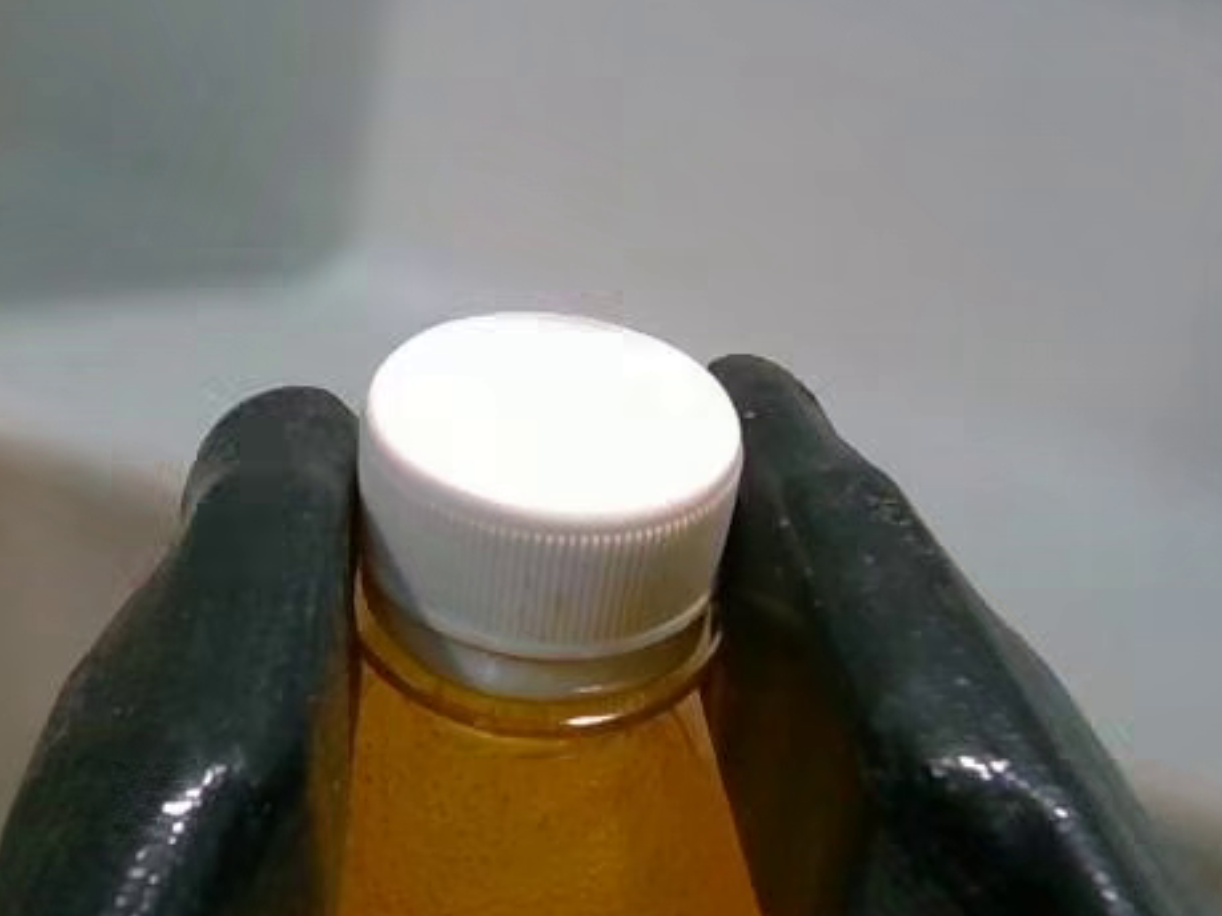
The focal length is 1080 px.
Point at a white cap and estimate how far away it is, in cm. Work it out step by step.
Location: (549, 456)
Endpoints: (363, 505), (733, 505)
Span in the image = 733 - 363 = 370 px
Physical span ≈ 2.5 cm
Distance = focal length · physical span / span in the image = 1080 · 2.5 / 370 = 7.3 cm
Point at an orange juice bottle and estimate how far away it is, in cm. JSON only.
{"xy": [544, 856], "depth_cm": 8.1}
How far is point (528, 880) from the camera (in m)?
0.083
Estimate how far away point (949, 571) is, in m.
0.067
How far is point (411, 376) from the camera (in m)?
0.082
